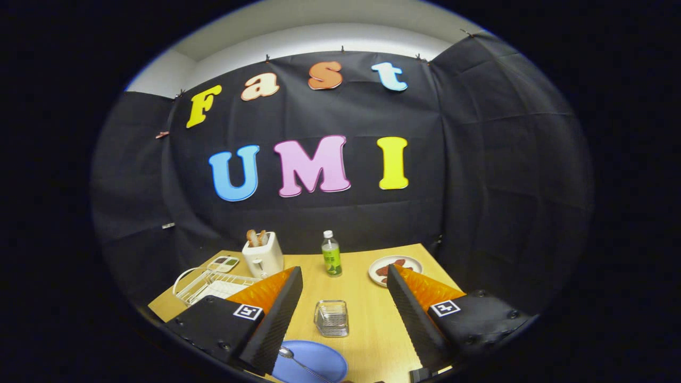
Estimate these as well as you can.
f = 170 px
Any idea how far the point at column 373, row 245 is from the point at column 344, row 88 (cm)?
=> Around 99.3 cm.
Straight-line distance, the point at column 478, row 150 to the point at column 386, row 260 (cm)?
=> Around 75.9 cm.
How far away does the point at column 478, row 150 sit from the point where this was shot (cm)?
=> Around 65.7 cm.
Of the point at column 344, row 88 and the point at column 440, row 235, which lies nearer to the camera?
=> The point at column 344, row 88.
